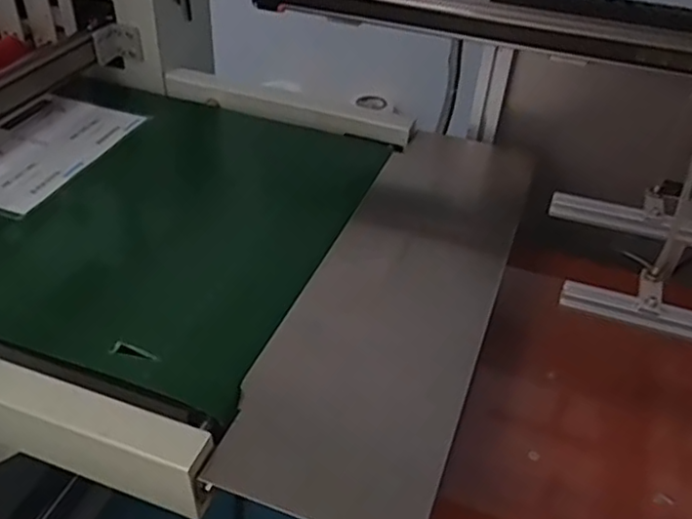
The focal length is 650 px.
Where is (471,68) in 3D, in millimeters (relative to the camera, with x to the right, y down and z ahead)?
(185, -281, 990)

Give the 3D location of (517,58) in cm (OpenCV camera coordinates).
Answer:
(23.2, -27.2, 91.1)

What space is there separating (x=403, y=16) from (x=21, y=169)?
56.0 centimetres

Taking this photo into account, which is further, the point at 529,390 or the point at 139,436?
the point at 529,390

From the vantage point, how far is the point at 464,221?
108.5cm

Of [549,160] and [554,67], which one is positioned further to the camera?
[549,160]

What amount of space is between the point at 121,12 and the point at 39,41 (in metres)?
0.21

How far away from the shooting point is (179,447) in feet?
1.67

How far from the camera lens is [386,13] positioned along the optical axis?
0.93 m

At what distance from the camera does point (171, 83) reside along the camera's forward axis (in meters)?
1.08

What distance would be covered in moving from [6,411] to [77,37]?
70.0 centimetres

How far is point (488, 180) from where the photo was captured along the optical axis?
1027 millimetres

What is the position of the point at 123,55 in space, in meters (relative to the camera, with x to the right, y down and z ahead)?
(-0.365, -0.332, 1.066)

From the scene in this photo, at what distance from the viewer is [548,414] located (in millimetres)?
982

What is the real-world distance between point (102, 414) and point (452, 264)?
722 millimetres

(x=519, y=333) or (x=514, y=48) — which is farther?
(x=519, y=333)

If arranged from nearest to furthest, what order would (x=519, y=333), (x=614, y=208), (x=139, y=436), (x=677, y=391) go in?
(x=139, y=436) → (x=614, y=208) → (x=677, y=391) → (x=519, y=333)

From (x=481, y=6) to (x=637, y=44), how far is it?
205 millimetres

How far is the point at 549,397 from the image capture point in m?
0.99

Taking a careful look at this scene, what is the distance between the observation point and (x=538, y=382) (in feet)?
3.32

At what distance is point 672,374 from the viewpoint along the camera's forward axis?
85.9cm

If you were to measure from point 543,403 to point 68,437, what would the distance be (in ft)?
2.31

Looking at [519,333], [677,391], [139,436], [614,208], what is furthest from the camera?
[519,333]
